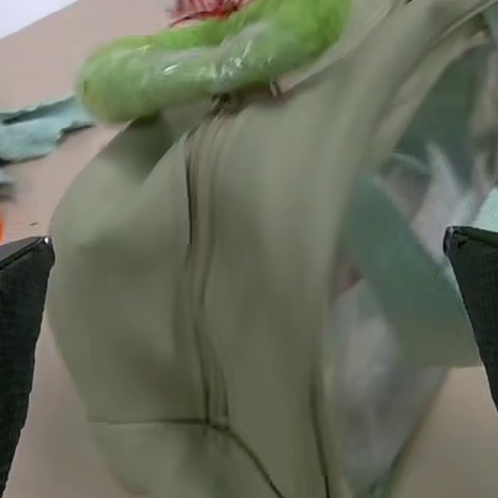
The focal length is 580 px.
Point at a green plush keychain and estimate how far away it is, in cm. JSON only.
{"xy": [137, 76], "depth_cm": 15.9}
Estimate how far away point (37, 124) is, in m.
0.472
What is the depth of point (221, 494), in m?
0.178
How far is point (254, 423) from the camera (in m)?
0.160
